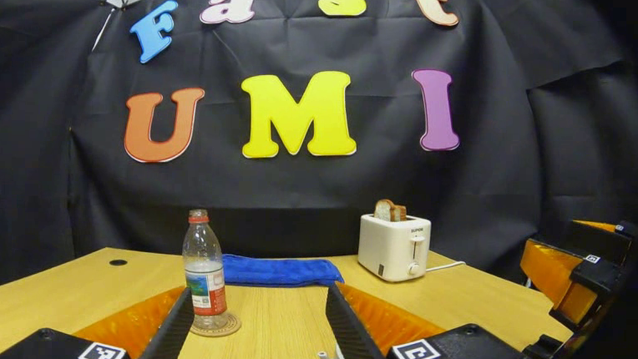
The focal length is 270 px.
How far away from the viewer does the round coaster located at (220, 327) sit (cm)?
I'd estimate 32.6 cm.
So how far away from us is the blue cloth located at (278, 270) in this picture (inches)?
About 22.9 in from the camera.
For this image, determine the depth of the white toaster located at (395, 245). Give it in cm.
The white toaster located at (395, 245) sits about 53.0 cm away.
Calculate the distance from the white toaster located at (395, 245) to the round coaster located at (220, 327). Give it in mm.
Around 378 mm.
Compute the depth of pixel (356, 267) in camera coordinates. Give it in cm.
Looks like 65.3 cm.
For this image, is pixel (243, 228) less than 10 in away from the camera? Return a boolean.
False
